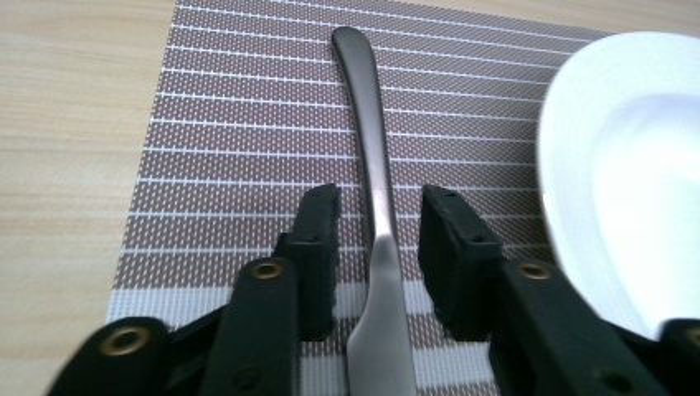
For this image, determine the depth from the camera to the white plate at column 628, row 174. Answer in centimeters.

16.0 cm.

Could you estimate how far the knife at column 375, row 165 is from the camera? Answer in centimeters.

13.9 cm.

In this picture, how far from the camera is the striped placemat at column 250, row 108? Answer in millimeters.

145 mm.

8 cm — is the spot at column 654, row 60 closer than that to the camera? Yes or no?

No.

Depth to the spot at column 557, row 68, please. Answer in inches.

7.8 in.

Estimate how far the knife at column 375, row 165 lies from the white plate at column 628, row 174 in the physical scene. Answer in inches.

4.6 in.

